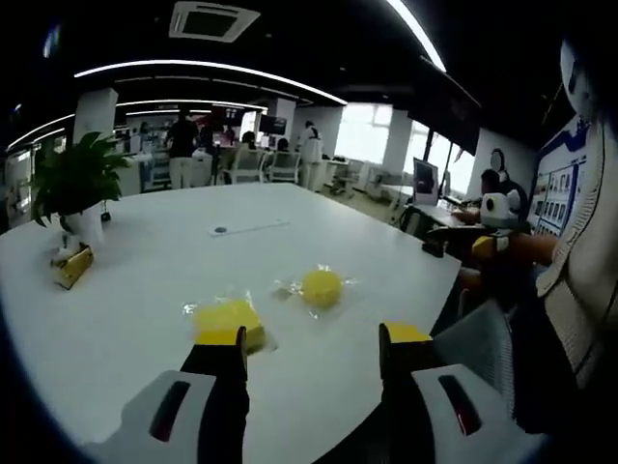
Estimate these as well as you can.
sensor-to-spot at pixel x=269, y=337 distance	292 mm.
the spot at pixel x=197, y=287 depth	354 mm.
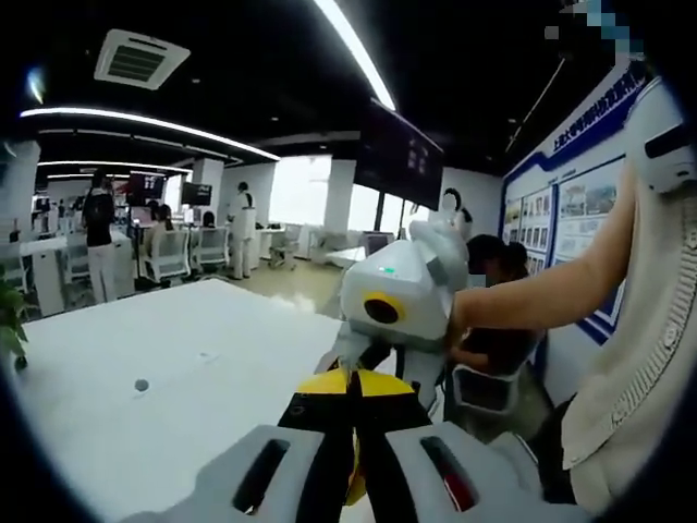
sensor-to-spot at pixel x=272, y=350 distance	603 mm.
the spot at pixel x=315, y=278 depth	4207 mm.
